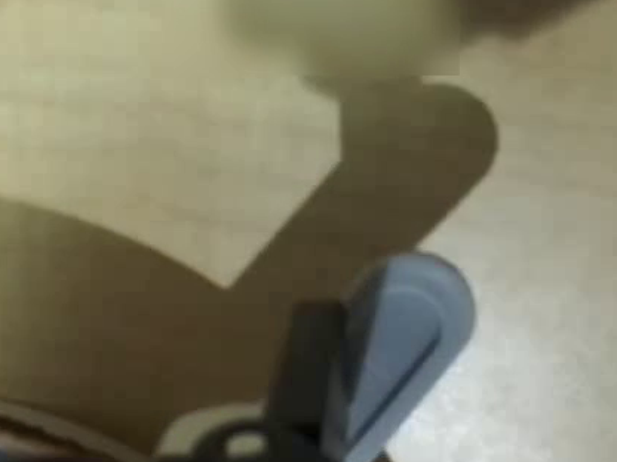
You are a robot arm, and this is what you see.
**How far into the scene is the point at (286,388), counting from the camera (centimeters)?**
Approx. 13.1 centimeters.

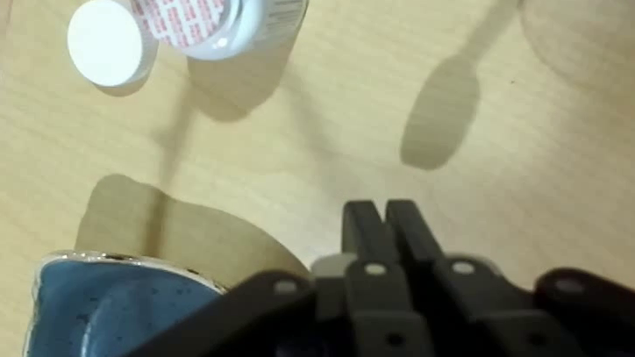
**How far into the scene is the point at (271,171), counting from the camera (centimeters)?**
Approx. 33.4 centimeters.

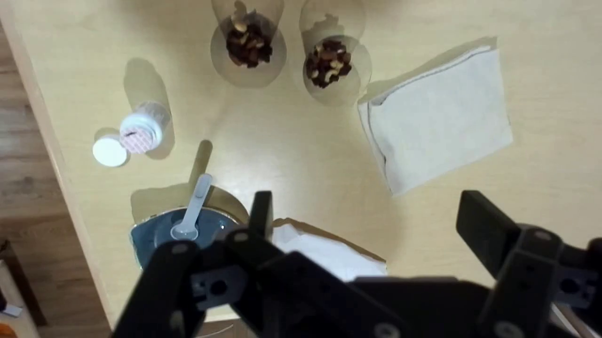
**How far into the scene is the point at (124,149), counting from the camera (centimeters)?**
Approx. 48.6 centimeters.

